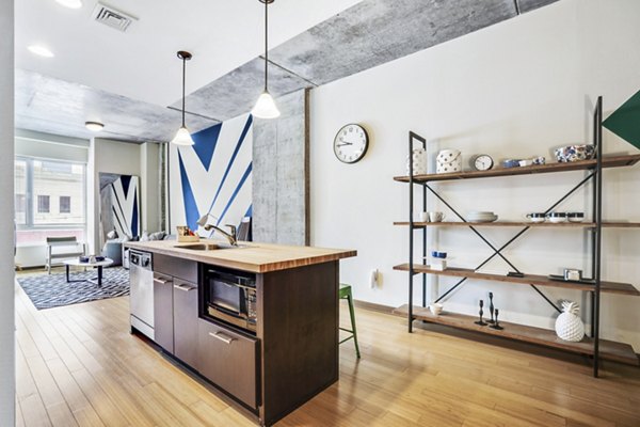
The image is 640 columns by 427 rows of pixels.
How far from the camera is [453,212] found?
3.01 metres

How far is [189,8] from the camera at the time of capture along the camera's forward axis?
249 centimetres

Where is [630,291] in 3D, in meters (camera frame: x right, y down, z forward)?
(2.12, 0.54, 2.02)

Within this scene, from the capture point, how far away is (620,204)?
7.48 feet

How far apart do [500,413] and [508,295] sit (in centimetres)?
132

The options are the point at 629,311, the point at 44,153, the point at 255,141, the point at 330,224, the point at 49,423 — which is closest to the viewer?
the point at 49,423

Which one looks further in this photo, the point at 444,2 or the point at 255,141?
the point at 255,141

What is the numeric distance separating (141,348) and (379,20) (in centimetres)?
360

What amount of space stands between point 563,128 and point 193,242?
3358mm

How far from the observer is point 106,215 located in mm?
7105

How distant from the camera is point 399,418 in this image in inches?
64.9

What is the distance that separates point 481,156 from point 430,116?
0.73 metres

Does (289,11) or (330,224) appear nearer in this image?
(289,11)

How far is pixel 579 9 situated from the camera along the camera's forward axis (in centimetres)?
241

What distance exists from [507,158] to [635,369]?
1838 millimetres

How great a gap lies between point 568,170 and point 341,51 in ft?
7.95

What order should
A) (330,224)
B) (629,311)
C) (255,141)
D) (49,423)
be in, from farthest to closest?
(255,141) > (330,224) > (629,311) > (49,423)

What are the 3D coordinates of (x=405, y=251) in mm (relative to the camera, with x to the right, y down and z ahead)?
(968, 427, 3332)

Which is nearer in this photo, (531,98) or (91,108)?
(531,98)

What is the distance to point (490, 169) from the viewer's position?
2.64 meters

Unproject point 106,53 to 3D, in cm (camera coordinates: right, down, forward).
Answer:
(-234, -175, 324)

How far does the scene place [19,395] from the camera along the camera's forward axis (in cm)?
188

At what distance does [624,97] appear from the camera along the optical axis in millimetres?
2281
